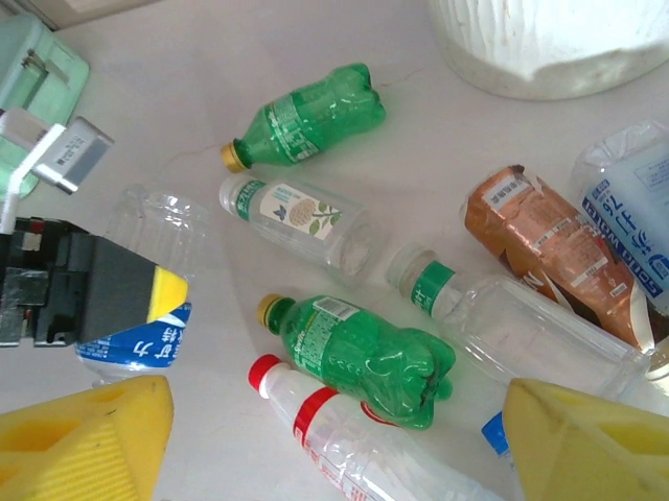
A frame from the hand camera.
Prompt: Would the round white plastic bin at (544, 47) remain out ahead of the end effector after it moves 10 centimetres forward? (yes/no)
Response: Yes

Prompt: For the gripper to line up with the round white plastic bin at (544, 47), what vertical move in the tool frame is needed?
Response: 7.1 centimetres up.

